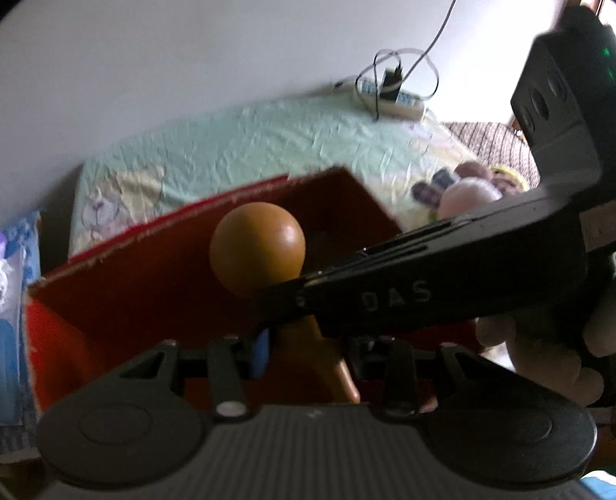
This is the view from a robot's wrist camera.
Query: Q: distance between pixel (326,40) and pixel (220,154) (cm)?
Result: ~34.1 cm
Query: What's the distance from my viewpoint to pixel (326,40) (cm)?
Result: ~48.0 cm
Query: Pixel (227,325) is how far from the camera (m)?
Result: ~0.278 m
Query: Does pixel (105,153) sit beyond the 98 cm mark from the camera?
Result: no
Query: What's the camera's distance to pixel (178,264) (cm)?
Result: ~22.1 cm
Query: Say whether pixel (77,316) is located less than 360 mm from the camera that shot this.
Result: yes
